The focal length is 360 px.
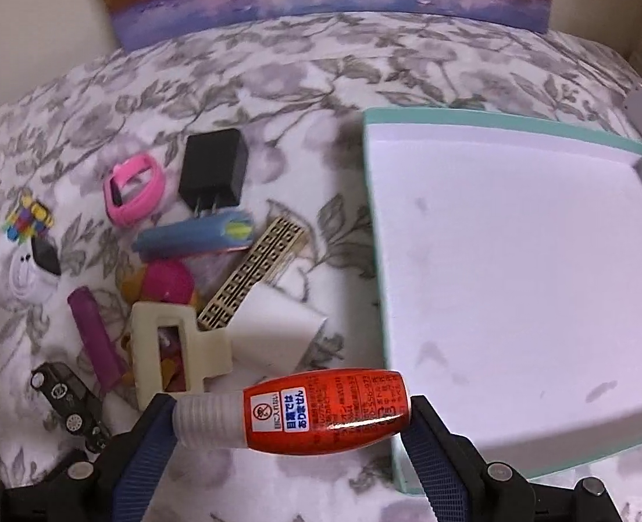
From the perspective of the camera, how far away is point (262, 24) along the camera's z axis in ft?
1.23

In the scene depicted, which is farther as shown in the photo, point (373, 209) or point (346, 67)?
point (346, 67)

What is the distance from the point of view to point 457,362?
180 mm

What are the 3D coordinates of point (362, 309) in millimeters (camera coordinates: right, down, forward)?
(24, 27, 201)

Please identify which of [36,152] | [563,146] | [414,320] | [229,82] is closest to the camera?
[414,320]

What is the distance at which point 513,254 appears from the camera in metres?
0.21

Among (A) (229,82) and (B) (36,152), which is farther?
(B) (36,152)

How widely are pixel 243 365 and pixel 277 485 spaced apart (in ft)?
0.22

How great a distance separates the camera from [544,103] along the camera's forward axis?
28.1cm

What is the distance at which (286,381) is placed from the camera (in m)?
0.10

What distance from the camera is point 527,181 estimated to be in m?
0.23

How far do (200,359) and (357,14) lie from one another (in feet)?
1.41

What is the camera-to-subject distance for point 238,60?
0.33 meters

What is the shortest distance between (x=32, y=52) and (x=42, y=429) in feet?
2.01

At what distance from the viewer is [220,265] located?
0.723 ft

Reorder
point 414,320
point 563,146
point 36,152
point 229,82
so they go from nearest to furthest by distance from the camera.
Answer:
point 414,320, point 563,146, point 229,82, point 36,152

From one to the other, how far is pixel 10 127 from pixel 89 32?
19.6cm

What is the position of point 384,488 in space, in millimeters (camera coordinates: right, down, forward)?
(35, 115, 155)

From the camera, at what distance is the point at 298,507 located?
15.2 cm

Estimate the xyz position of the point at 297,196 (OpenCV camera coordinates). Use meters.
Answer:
(-0.016, -0.044, 0.241)

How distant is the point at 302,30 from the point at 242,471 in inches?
16.89

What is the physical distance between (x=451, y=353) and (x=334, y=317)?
0.228 ft
